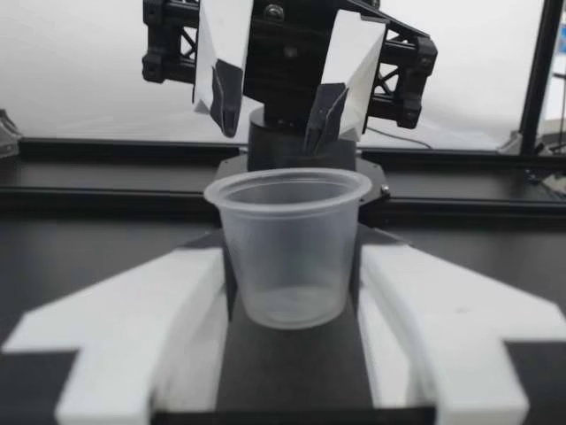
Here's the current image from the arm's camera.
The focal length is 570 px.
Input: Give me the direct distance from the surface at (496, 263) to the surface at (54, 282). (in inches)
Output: 15.5
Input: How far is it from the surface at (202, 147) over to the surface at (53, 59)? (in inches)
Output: 10.2
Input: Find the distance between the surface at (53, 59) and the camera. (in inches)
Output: 31.5
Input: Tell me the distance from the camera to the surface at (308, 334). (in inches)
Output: 16.8
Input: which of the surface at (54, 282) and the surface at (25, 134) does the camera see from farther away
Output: surface at (25, 134)
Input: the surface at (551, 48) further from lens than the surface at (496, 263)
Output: Yes
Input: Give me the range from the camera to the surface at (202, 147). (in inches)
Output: 29.8
